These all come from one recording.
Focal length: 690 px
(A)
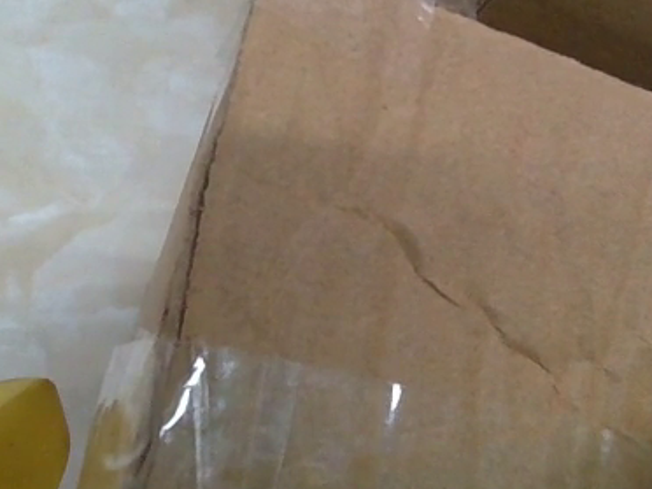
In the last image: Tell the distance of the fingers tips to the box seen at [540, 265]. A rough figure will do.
3 centimeters.
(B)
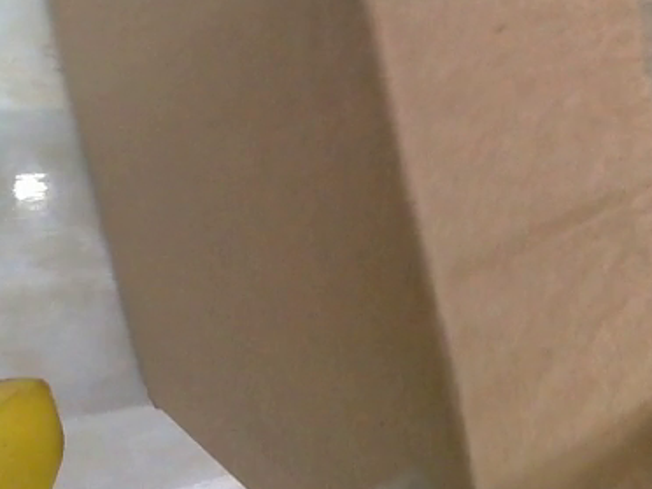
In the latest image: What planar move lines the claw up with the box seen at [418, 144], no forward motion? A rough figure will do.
Right 0 centimeters and up 4 centimeters.
